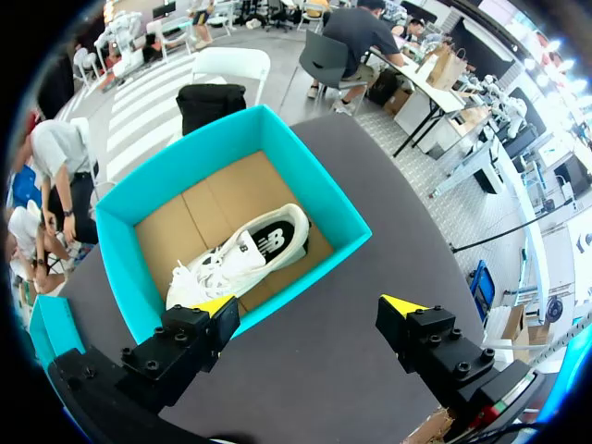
| far object the surface at (242,370) vs the surface at (319,108) | The surface at (319,108) |
| the surface at (169,148) depth value | 24.0 cm |
| farther from lens, the surface at (248,153) or the surface at (222,336) | The surface at (248,153) |
| the surface at (233,242) depth (from camera) | 25.4 cm |
| estimated depth of the surface at (455,209) | 162.2 cm |
